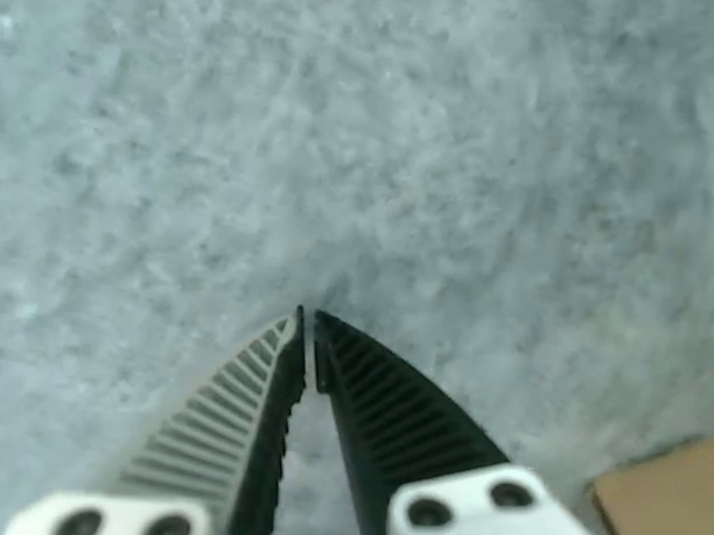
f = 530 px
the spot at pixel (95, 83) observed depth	0.11 meters.
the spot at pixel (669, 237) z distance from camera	0.13 meters.
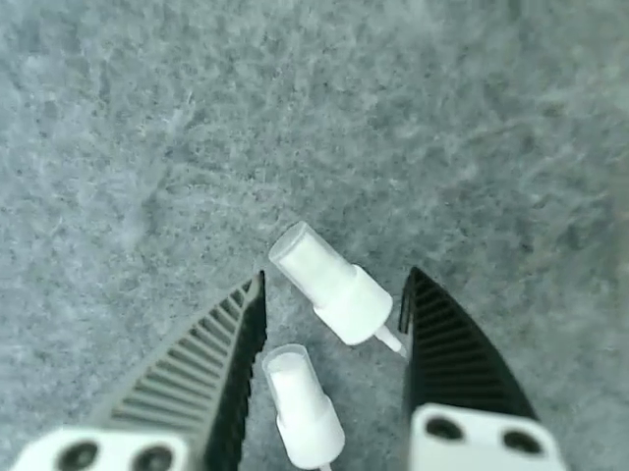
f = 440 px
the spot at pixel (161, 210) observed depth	0.15 meters.
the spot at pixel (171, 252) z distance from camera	0.16 meters.
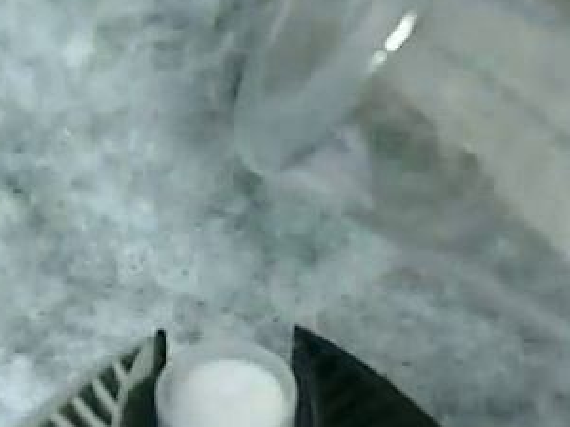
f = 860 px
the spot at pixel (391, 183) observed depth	0.14 meters.
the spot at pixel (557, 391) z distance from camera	0.15 meters.
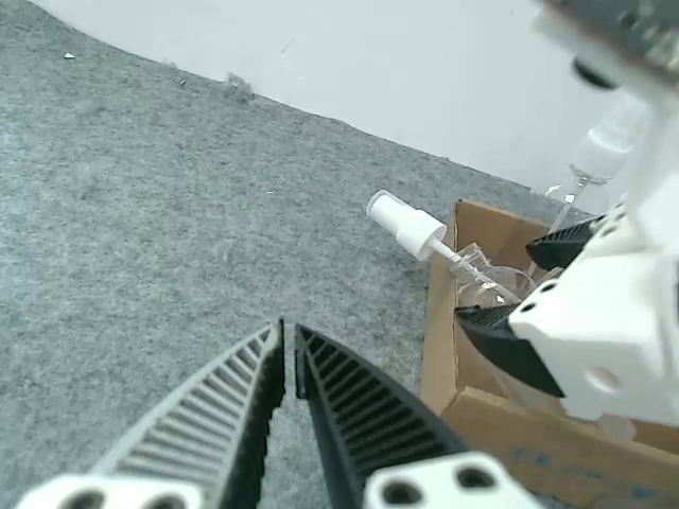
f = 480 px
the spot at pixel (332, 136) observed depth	0.44 meters.
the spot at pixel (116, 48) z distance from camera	0.47 meters.
